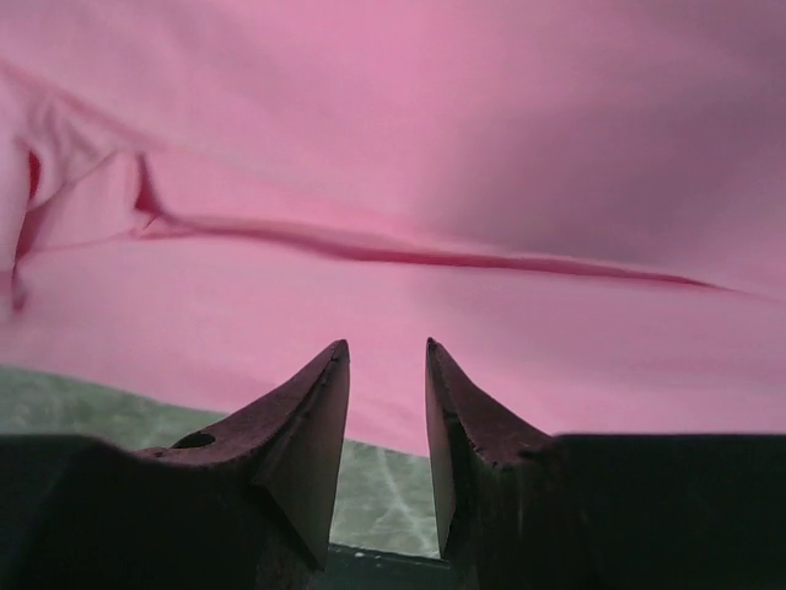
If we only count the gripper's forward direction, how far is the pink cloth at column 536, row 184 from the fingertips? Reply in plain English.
To be level with the pink cloth at column 536, row 184, the gripper must still advance 2.2 inches.

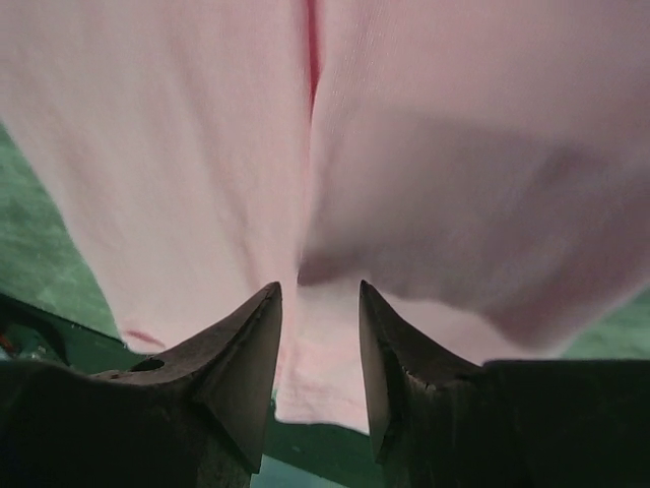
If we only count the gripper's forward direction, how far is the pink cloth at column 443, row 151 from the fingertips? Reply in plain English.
To be level with the pink cloth at column 443, row 151, the gripper must still advance 0.4 inches.

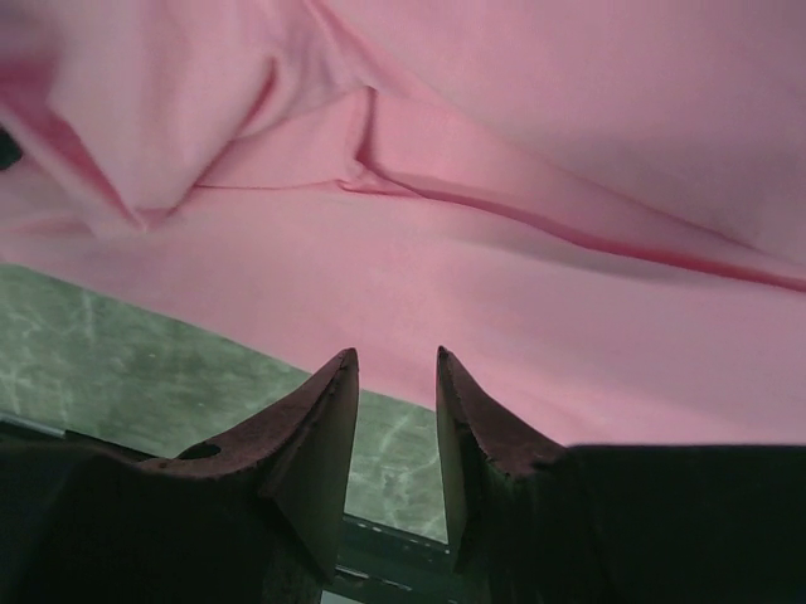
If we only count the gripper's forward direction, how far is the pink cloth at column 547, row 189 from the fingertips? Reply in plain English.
To be level with the pink cloth at column 547, row 189, the gripper must still advance 2.4 inches.

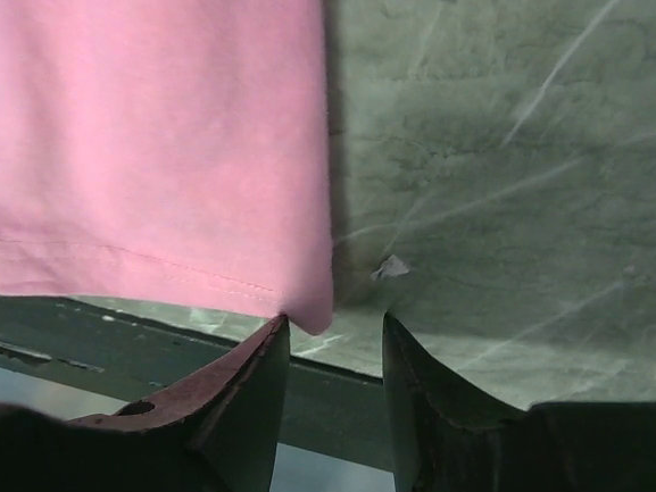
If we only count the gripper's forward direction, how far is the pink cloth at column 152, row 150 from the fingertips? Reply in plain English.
To be level with the pink cloth at column 152, row 150, the gripper must still advance 0.3 inches.

